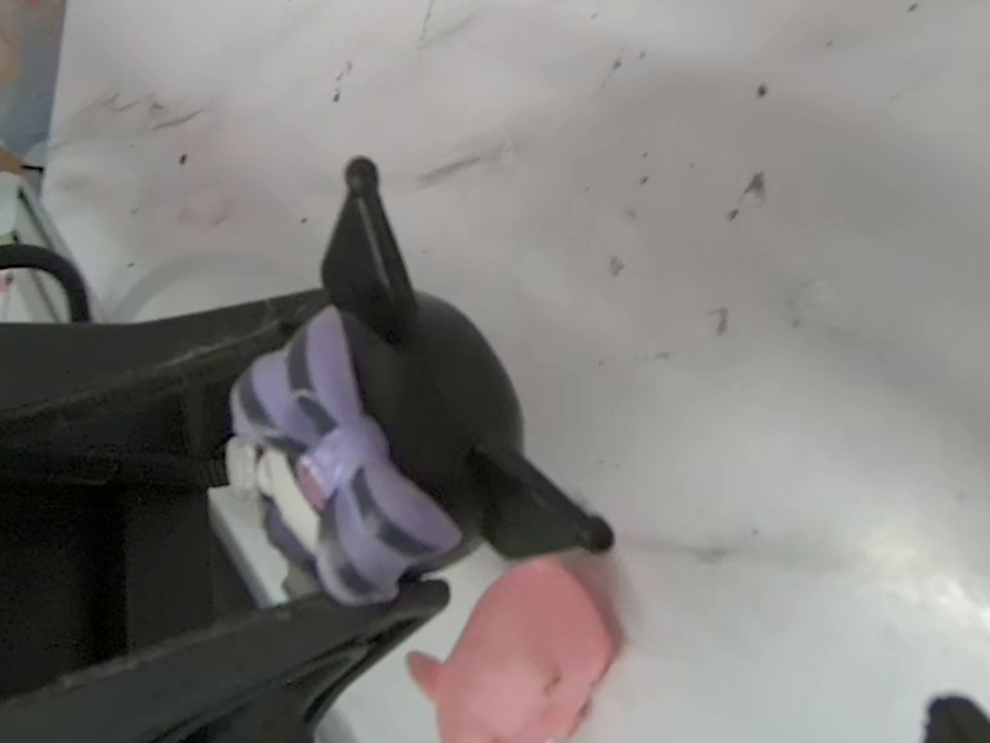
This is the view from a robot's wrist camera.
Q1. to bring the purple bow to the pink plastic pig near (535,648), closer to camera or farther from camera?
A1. farther

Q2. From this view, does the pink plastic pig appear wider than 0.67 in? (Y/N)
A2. Y

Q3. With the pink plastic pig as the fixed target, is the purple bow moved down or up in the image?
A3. down

